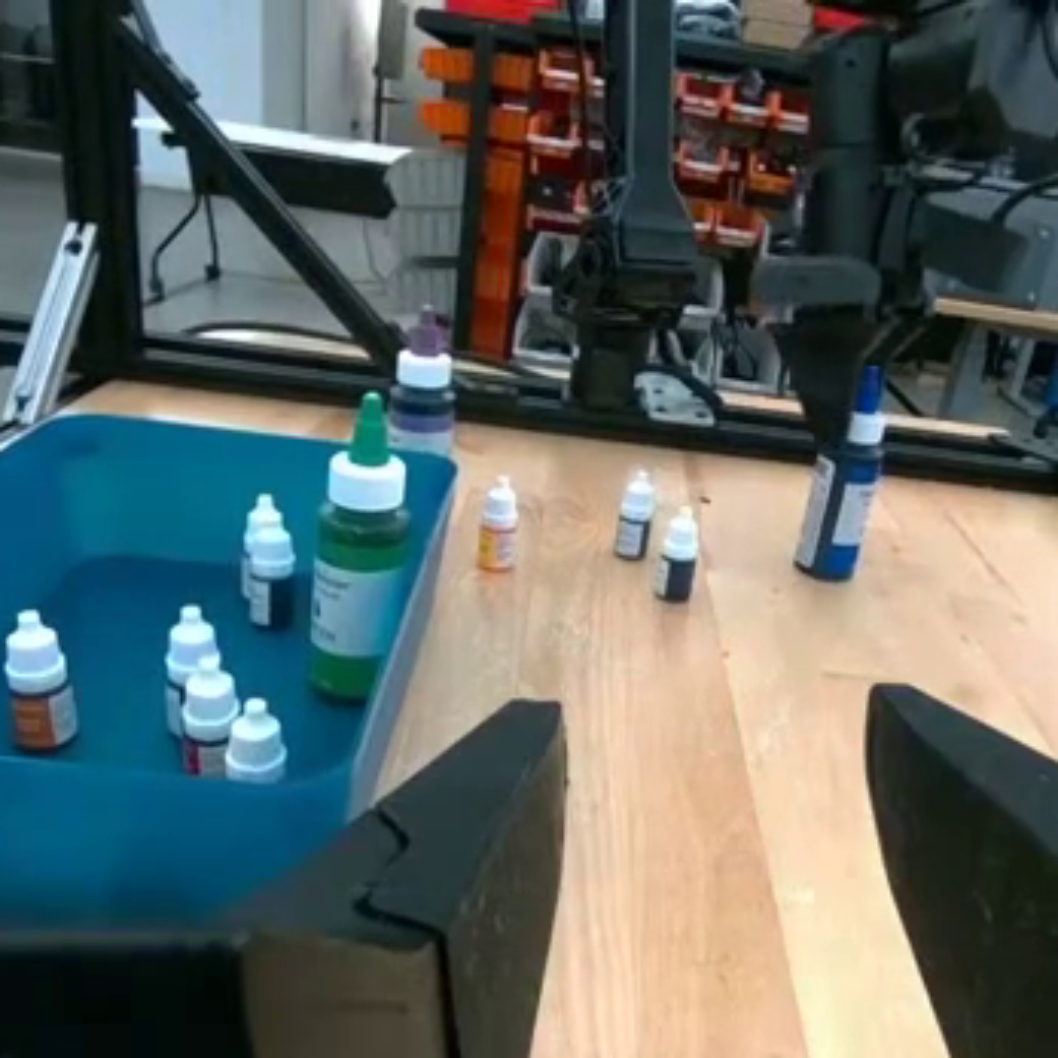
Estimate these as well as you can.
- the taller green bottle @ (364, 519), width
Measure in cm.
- 2.9 centimetres
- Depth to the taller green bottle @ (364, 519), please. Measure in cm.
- 34.5 centimetres
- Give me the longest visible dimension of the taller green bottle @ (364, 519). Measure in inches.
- 4.4 inches
